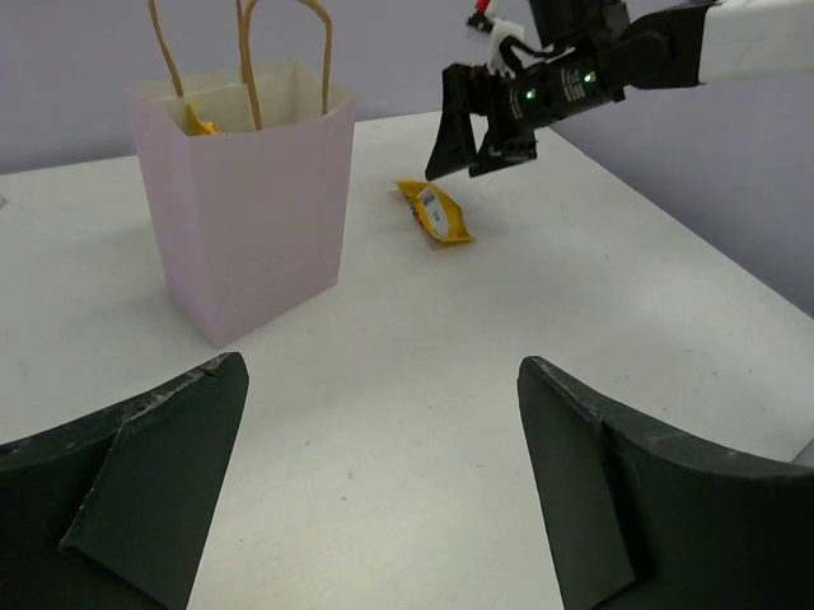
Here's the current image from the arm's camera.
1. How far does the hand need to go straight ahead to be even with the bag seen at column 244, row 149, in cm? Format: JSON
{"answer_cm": 22.1}
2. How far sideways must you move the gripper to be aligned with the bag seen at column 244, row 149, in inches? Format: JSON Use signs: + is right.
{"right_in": -4.0}
